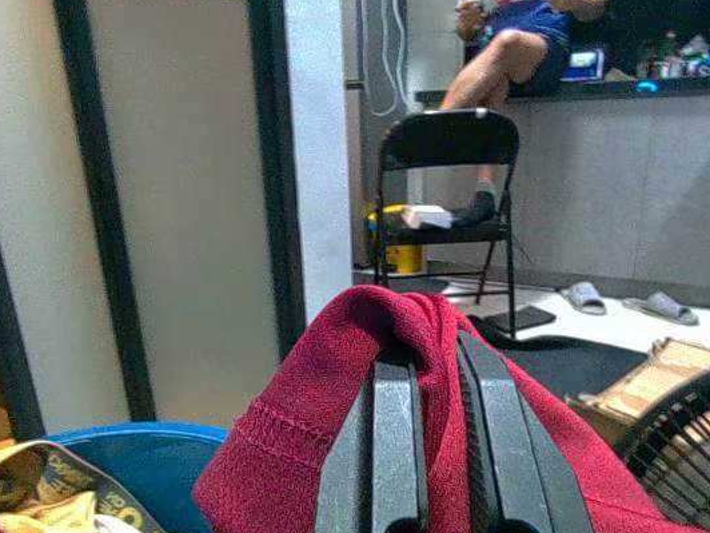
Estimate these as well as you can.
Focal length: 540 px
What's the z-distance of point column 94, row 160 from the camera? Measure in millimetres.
921 mm
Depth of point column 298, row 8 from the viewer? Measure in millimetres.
1081 mm
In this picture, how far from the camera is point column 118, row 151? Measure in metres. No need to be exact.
0.95 m
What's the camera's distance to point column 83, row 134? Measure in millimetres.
909 mm
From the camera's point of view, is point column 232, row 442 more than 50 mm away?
Yes
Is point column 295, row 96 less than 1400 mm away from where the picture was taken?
Yes
